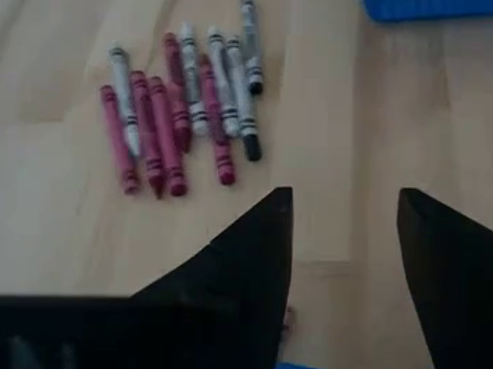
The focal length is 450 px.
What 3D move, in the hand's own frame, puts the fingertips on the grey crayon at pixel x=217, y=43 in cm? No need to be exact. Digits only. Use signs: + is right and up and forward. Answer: -7, 1, 18
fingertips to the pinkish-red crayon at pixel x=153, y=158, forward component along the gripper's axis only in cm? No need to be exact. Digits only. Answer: 12
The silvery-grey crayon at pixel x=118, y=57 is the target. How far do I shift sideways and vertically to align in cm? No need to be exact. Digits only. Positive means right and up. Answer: -13, 0
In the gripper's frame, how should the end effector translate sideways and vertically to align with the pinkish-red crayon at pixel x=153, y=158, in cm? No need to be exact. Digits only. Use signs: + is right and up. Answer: -9, -4
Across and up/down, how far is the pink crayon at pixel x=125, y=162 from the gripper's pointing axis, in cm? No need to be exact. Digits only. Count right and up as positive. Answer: -11, -4
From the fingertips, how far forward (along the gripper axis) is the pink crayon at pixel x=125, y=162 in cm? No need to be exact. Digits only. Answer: 13
